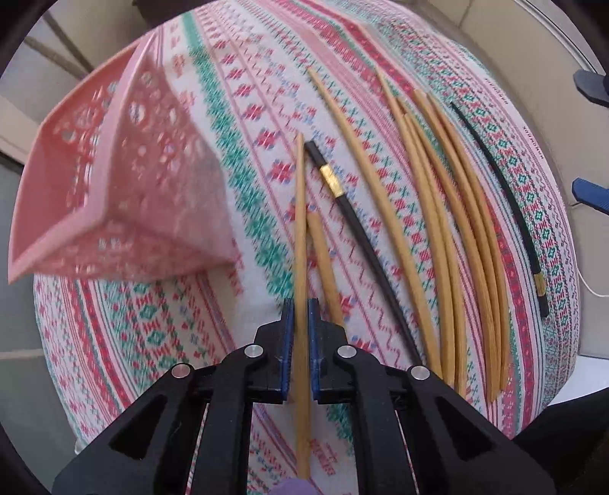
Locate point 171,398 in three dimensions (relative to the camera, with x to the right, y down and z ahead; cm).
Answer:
(-3.9, 4.4, 5.0)

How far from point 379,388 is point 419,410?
0.048 ft

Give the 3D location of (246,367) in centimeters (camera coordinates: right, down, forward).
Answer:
(-1.9, 3.9, 6.8)

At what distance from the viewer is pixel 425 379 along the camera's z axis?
6.0 cm

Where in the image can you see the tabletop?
(244, 267)

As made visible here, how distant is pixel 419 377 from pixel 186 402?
0.073 meters

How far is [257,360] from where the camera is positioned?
7.2cm

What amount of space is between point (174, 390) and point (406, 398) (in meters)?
0.072

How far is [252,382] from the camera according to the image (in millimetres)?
65

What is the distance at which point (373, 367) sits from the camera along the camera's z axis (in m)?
0.068

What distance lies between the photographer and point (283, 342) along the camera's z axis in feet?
0.275

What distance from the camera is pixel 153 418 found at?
45 mm

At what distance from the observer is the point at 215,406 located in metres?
0.050

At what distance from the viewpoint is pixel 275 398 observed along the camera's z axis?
6.3cm

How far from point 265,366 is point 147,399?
0.043 metres
